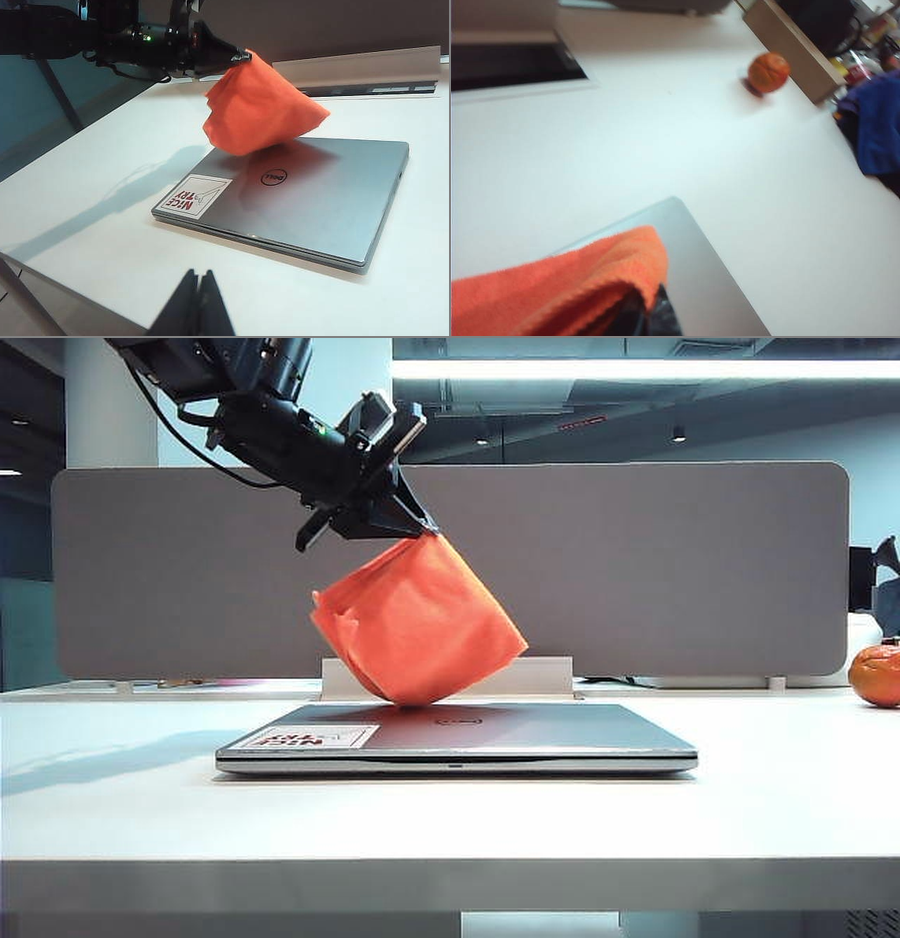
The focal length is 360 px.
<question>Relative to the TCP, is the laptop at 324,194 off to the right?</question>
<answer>yep</answer>
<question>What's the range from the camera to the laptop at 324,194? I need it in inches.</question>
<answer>about 18.3 in</answer>
